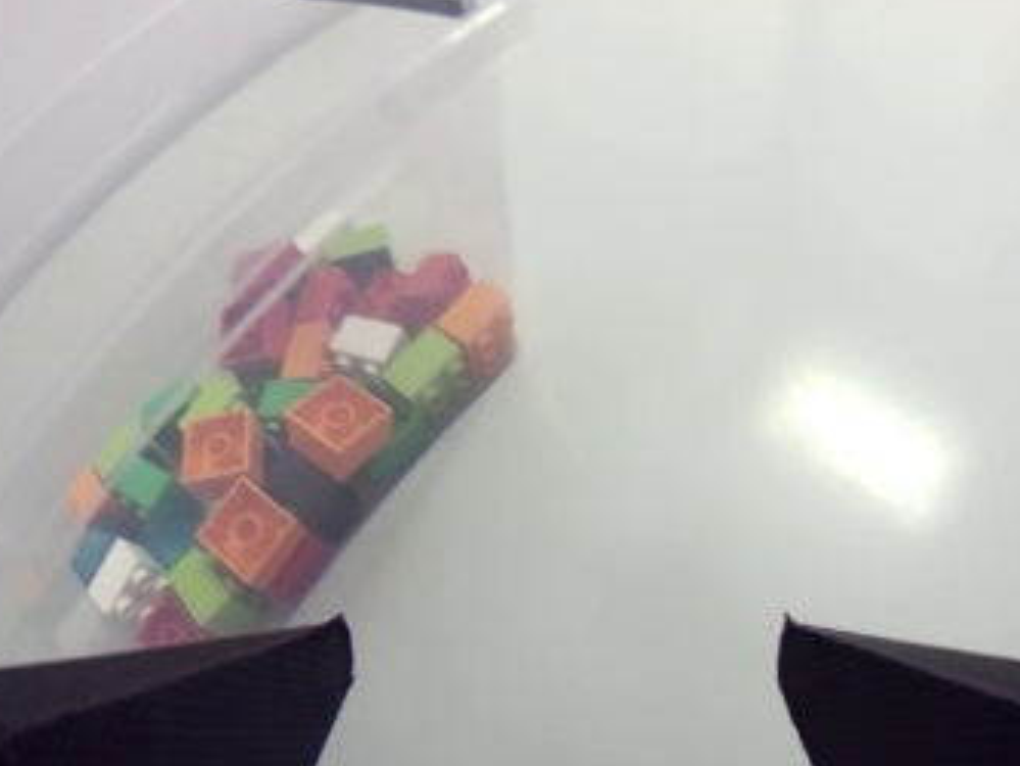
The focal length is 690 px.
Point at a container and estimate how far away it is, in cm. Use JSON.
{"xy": [179, 341], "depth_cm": 14.2}
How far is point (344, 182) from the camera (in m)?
0.158
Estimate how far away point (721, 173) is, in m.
0.367
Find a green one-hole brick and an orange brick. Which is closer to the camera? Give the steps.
Green one-hole brick: at (424, 372), depth ≈ 27.0 cm
Orange brick: at (341, 418), depth ≈ 23.9 cm
Compare the depths: 23.9 < 27.0
Closer: orange brick
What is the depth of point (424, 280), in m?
0.233
